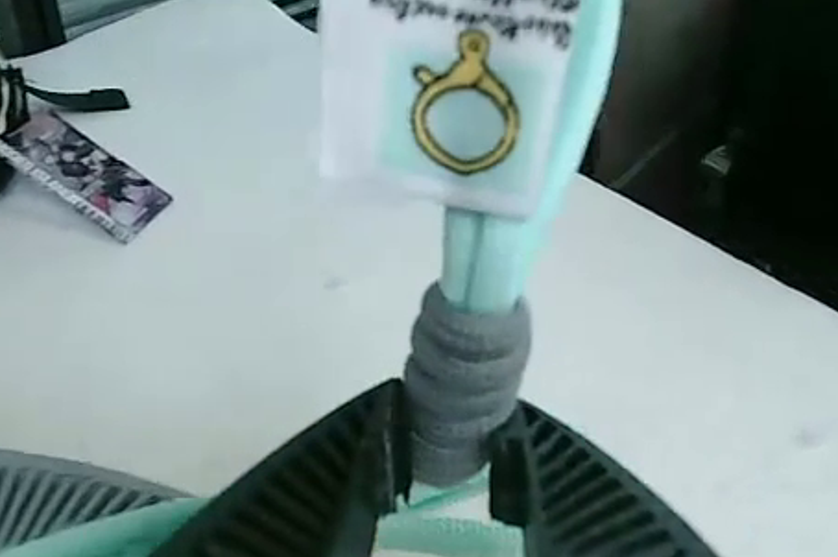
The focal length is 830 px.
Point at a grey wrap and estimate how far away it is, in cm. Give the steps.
Location: (469, 358)
Opposite edges: (404, 377), (515, 401)
Size in pixels = sqrt((515 - 404)**2 + (401 - 377)**2) = 114 px
True size ~ 1.7 cm
Distance = focal length * true size / size in pixels = 830 * 1.7 / 114 = 12.4 cm
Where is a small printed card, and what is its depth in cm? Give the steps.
Location: (449, 45)
Opposite edges: (323, 51), (560, 99)
Size in pixels = sqrt((560 - 323)**2 + (99 - 51)**2) = 242 px
True size ~ 2.9 cm
Distance = focal length * true size / size in pixels = 830 * 2.9 / 242 = 9.9 cm
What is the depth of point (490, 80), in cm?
10.1
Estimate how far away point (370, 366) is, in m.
0.446
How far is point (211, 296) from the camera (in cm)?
47.3
